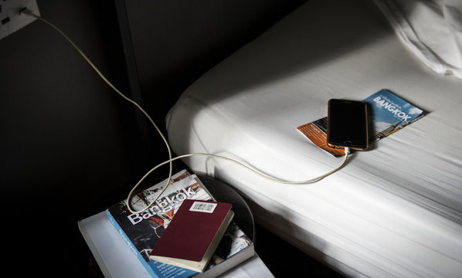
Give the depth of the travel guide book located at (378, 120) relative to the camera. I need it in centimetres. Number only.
92.7
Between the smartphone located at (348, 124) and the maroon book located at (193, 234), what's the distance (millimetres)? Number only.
332
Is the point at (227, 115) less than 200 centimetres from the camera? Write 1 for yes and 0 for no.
1
